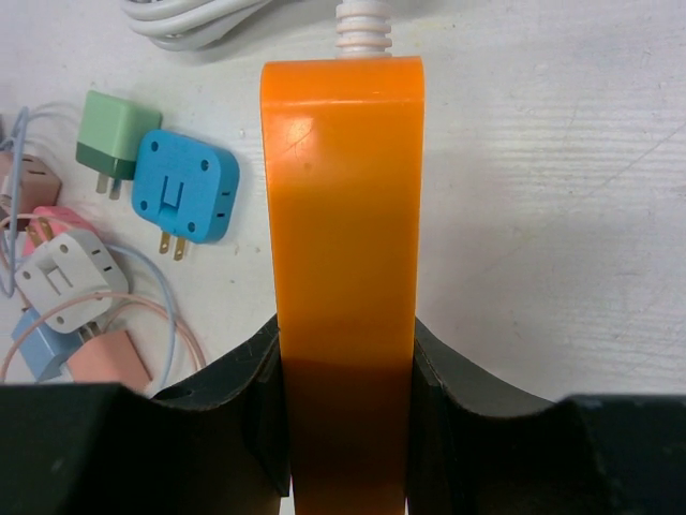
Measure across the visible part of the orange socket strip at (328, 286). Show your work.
Physical span: about 2.9 cm
Endpoints: (276, 286), (415, 286)
Span in the image = 415 - 276 = 139 px
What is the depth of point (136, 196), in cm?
25.3
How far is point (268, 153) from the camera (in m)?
0.079
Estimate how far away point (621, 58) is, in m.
0.161
